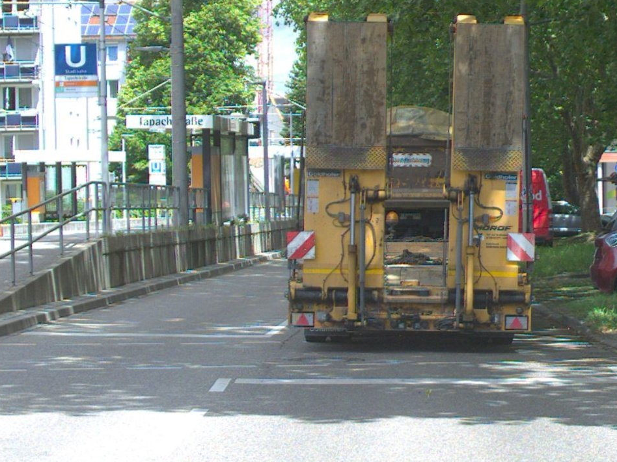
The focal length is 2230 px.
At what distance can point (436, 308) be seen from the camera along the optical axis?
22.9 metres

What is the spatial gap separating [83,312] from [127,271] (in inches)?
252

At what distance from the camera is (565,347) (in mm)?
24653

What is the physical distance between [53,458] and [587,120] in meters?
61.4

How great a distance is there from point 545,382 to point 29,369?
4.88 metres

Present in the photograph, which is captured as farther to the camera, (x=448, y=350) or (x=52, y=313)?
(x=52, y=313)

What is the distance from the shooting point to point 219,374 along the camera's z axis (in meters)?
19.9

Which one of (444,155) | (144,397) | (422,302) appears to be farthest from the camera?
(444,155)

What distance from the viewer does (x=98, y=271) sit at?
110 ft

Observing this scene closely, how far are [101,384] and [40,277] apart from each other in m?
11.7

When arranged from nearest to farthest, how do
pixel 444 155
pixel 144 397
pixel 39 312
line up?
pixel 144 397 < pixel 39 312 < pixel 444 155

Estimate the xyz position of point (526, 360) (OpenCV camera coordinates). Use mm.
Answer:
(2162, 1279, 22083)

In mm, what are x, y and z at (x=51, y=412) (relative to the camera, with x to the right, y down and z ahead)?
(-1877, 1320, 16416)

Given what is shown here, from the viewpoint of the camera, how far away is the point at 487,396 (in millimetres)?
17911

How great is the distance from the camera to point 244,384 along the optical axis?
1914cm

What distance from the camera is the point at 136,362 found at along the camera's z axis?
70.8 feet

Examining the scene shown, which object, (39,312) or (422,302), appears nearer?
(422,302)

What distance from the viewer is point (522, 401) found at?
17446mm

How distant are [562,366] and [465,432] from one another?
6.47m

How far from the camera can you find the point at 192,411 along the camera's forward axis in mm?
16430

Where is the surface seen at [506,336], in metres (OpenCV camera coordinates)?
(2.05, 1.09, 23.02)

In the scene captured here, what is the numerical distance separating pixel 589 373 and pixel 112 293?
1536 cm

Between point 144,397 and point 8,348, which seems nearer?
point 144,397
